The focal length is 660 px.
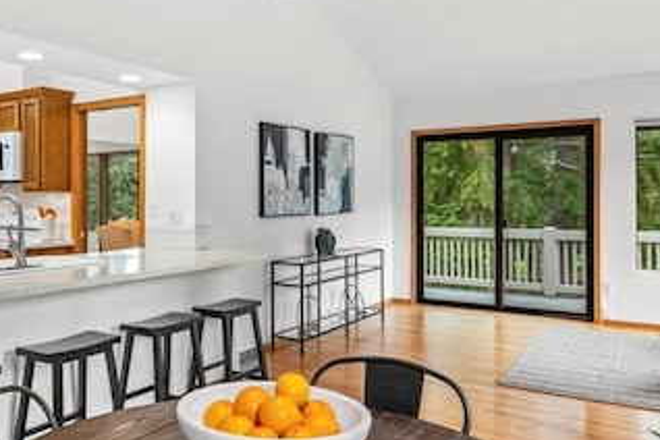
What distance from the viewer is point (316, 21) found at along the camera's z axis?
581 centimetres

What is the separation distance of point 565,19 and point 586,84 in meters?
1.11

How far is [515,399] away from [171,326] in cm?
223

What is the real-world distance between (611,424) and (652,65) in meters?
3.59

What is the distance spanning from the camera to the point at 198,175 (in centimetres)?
449

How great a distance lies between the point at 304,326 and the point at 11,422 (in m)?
2.89

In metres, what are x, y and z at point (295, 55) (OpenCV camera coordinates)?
(-0.31, -1.41, 5.61)

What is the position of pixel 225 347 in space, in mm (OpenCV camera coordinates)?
(-657, 785, 4042)

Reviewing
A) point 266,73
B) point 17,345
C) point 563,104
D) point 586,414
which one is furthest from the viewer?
point 563,104

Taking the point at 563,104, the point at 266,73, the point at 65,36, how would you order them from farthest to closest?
the point at 563,104 > the point at 266,73 > the point at 65,36

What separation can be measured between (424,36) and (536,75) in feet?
4.05

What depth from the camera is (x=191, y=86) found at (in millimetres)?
4450

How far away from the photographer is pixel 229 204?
4.83m

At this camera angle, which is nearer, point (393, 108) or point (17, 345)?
point (17, 345)

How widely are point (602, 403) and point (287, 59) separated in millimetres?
3361

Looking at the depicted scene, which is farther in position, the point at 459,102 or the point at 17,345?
the point at 459,102

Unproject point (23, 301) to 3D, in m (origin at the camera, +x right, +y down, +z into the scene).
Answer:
(-1.43, 0.38, 2.91)

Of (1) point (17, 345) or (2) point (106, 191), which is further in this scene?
(2) point (106, 191)

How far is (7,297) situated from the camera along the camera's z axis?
2680 mm

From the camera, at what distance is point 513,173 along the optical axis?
710cm

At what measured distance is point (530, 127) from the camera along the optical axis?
271 inches

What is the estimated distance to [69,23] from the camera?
3.50m

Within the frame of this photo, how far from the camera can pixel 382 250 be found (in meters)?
7.07
